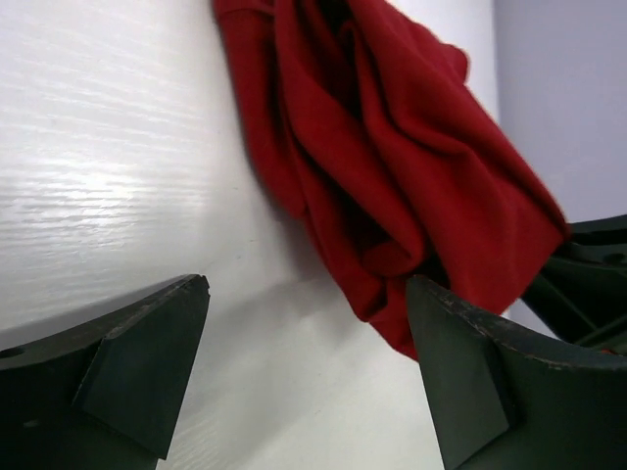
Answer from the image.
**Question:** From this vantage point, how far off is the spot at (60, 94) (mm)?
**Answer:** about 113 millimeters

**Question:** Would you say the spot at (78, 46) or the spot at (535, 267) is farther from the camera?
**Answer:** the spot at (535, 267)

**Question:** Which is the far one, the spot at (464, 388) or the spot at (373, 455)?
**Answer:** the spot at (373, 455)

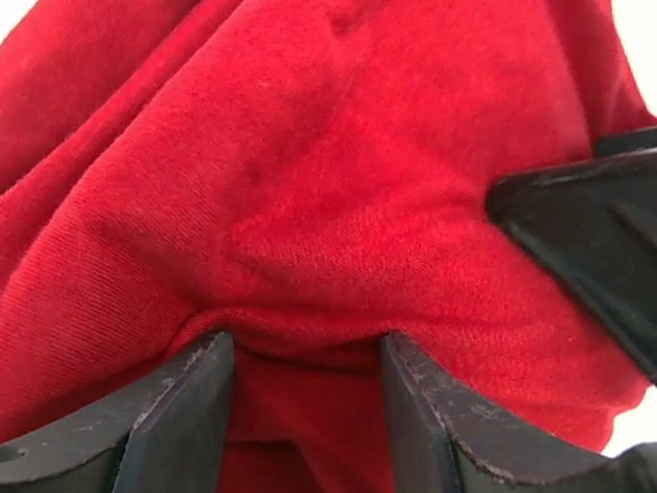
**Question:** From this vantage point, how far off is the spot at (48, 288) (mm)?
**Answer:** about 109 millimeters

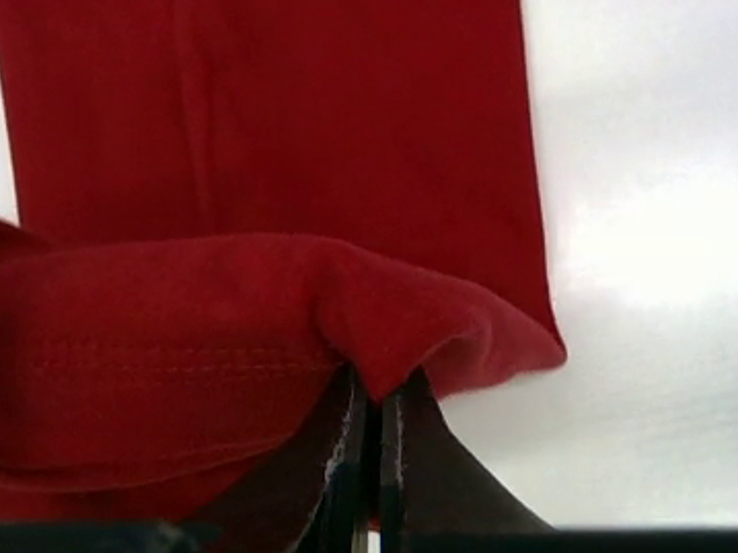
**Question:** From this vantage point, how far off is the spot at (198, 44) (mm)?
**Answer:** about 308 millimeters

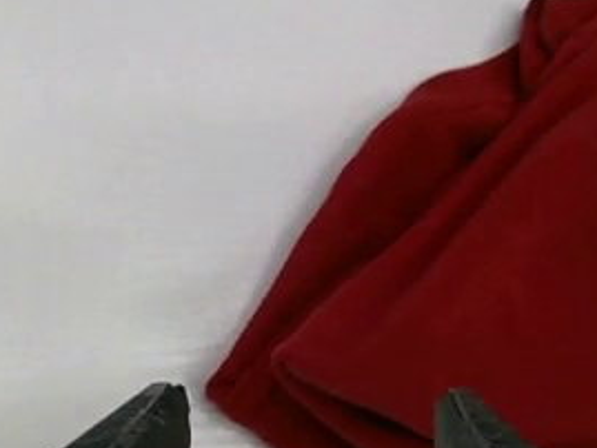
**Question:** From this vantage point, how far off is the spot at (453, 94) (mm)?
**Answer:** about 309 millimeters

